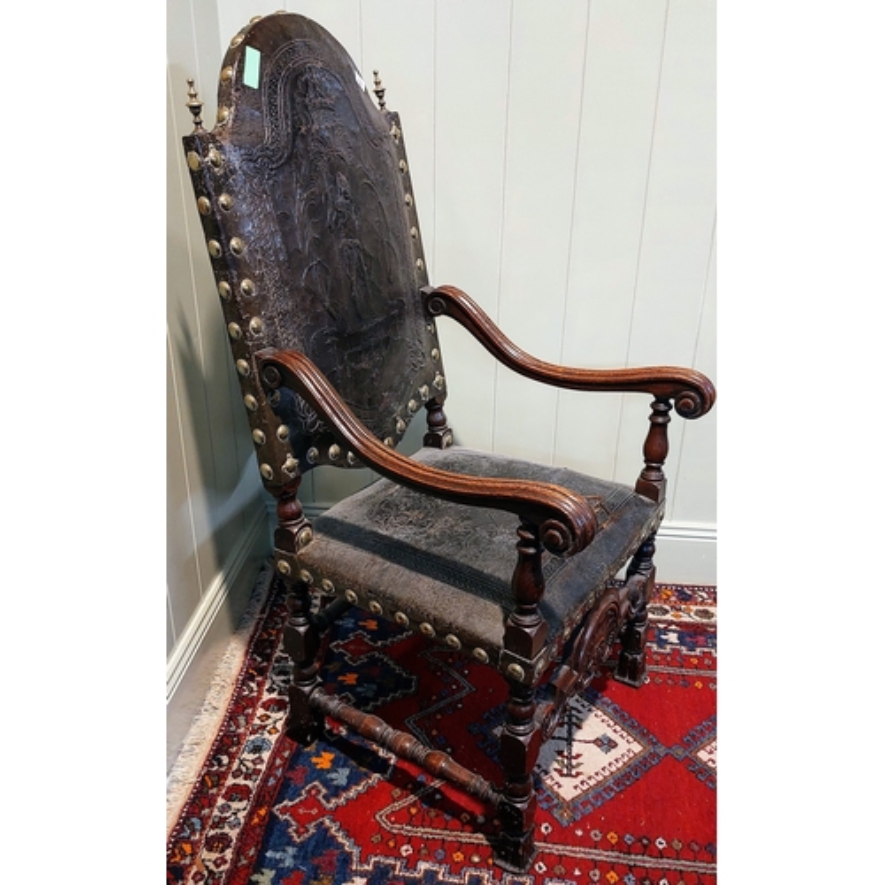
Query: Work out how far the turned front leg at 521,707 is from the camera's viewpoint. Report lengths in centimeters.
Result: 151.2 centimeters.
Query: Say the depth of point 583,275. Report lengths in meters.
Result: 2.128 meters.
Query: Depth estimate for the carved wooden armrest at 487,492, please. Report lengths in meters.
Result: 1.404 meters.
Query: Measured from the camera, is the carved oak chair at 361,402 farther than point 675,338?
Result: No.
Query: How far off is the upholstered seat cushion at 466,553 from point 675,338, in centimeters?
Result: 84.7 centimeters.
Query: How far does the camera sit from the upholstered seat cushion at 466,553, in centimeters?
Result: 160.8 centimeters.
